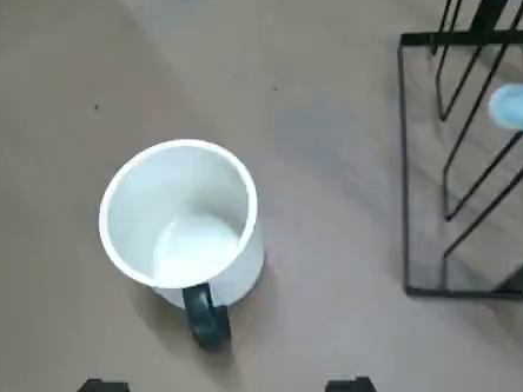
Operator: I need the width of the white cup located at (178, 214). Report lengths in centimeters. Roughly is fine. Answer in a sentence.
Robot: To grasp the white cup located at (178, 214), the gripper must open about 12cm.
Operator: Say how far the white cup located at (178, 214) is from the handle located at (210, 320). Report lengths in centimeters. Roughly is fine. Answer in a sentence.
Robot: As the crow flies, the white cup located at (178, 214) to the handle located at (210, 320) is 11cm.
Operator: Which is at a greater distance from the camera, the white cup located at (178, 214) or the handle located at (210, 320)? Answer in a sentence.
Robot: In this photo, of the white cup located at (178, 214) and the handle located at (210, 320), the more distant one is the white cup.
